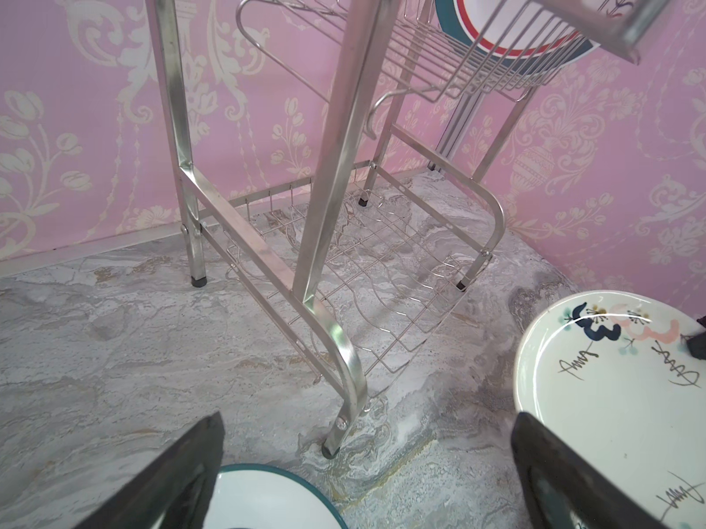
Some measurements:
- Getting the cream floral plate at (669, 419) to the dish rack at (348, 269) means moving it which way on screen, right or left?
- left
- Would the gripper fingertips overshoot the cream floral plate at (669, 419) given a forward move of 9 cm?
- no
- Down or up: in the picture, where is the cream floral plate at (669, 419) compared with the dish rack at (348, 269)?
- down
